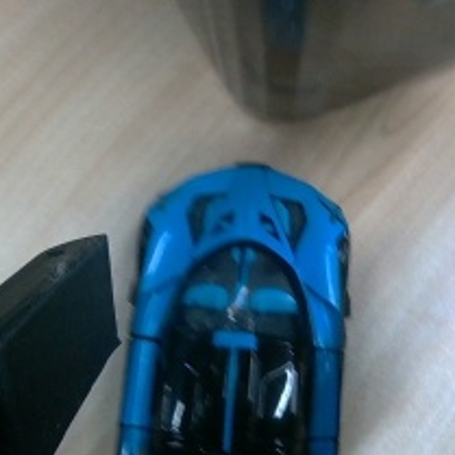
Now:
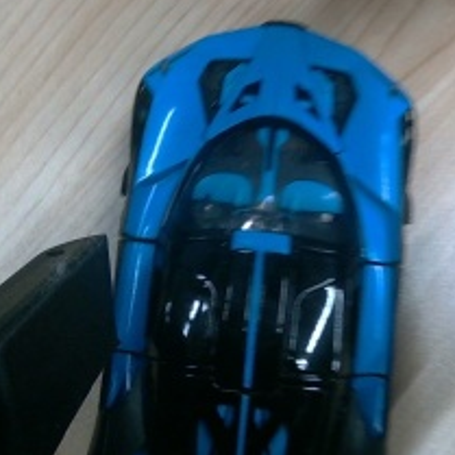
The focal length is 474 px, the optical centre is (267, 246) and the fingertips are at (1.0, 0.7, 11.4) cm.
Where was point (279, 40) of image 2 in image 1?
[248, 178]
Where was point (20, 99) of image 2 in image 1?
[47, 222]
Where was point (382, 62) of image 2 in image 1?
[328, 187]
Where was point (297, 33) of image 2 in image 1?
[261, 172]
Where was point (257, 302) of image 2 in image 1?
[232, 384]
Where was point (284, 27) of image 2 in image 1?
[251, 168]
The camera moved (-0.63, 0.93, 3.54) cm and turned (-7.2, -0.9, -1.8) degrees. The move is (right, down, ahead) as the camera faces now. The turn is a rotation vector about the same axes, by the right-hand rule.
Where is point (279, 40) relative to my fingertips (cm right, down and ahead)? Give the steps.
Same point in image 1: (248, 178)
Lens distortion: small
With the camera's turn undone = (248, 178) rotated by (7.2, 0.9, 1.8) degrees = (258, 115)
Disparity in y = 115 - 40 = 75 px
Pixels from centre = 115 - 246 = -131 px
Depth = (focal length × move down - pixels from centre × move ahead) / disparity = (474 × 0.93 - (-131) × 3.54) / 75 = (440.82 - (-463.74)) / 75 = 904.56 / 75 = 12.1 cm
Right of the camera = (x - centre x) × depth / focal length = (279 - 267) × 12.1 / 474 = 0.3 cm
Down from the camera = (y - centre y) × depth / focal length = (40 - 246) × 12.1 / 474 = -5.3 cm
From the fingertips = (right, down, depth) - fingertips = (0.3, -5.3, 12.1) - (1.0, 0.7, 11.4) = (-0.7, -6.0, 0.7) cm
Between the fingers? no
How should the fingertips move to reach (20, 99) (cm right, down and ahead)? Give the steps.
Same point in image 1: (47, 222)
Lens distortion: small
With the camera's turn undone = (47, 222) rotated by (7.2, 0.9, 1.8) degrees = (55, 155)
Disparity in y = 155 - 99 = 56 px
Pixels from centre = 155 - 246 = -91 px
Depth = (focal length × move down - pixels from centre × move ahead) / disparity = (474 × 0.93 - (-91) × 3.54) / 56 = (440.82 - (-322.14)) / 56 = 762.96 / 56 = 13.6 cm
Right of the camera = (x - centre x) × depth / focal length = (20 - 267) × 13.6 / 474 = -7.1 cm
Down from the camera = (y - centre y) × depth / focal length = (99 - 246) × 13.6 / 474 = -4.2 cm
From the fingertips = (right, down, depth) - fingertips = (-7.1, -4.2, 13.6) - (1.0, 0.7, 11.4) = (-8.1, -4.9, 2.2) cm
Between the fingers? no
